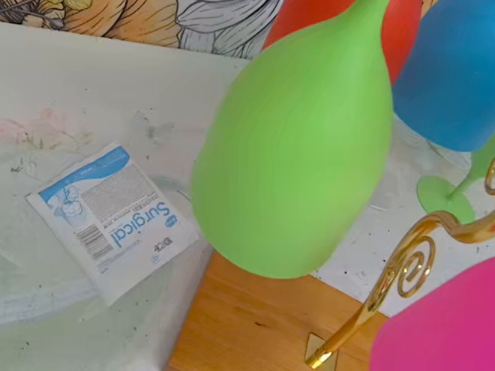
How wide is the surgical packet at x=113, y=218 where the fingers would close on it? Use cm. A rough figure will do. 9 cm.
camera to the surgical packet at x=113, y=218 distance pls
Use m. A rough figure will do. 0.42 m.
